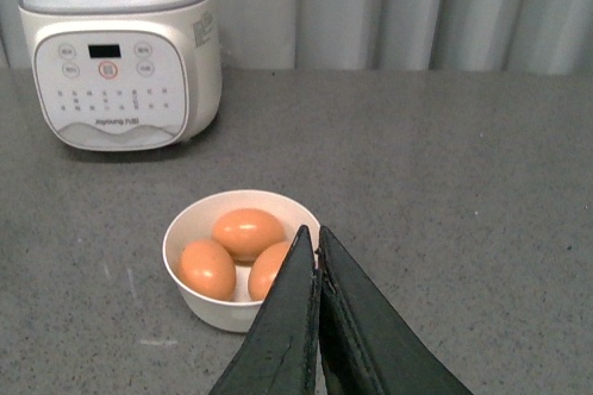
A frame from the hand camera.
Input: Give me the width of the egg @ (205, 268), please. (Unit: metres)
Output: 0.04 metres
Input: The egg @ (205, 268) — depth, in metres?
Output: 0.34 metres
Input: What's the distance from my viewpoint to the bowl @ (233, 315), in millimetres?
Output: 318 millimetres
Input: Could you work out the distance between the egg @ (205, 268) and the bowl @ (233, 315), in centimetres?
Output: 4 centimetres
